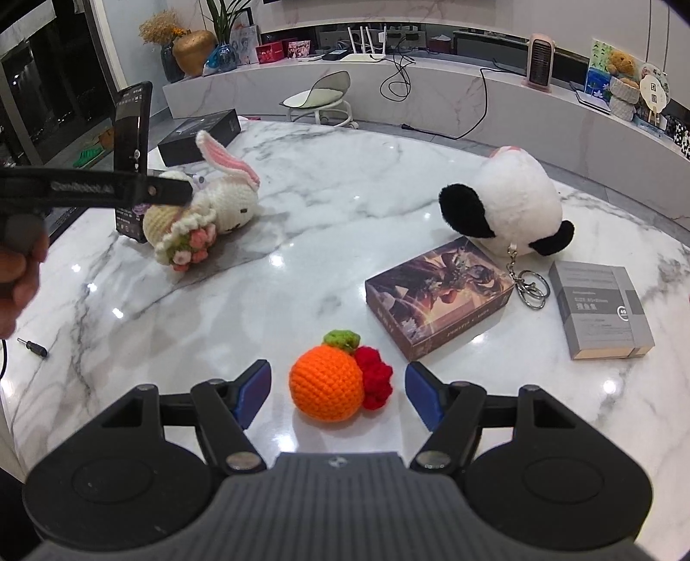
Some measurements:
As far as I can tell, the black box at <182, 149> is 41.1 centimetres from the camera.
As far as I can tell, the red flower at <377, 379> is 16.2 centimetres from the camera.
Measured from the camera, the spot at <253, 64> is 156.6 centimetres away.
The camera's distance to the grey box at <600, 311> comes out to 17.8 centimetres.
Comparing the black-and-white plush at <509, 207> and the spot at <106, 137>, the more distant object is the spot at <106, 137>.
